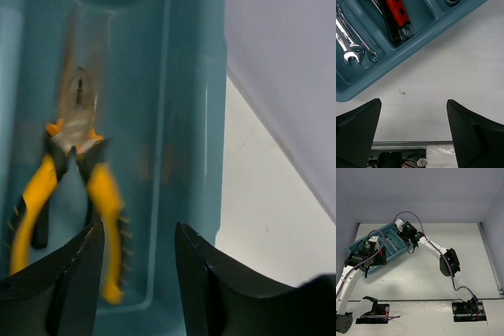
fingertip distance (the blue tray near (x=191, y=117)): 0.095 m
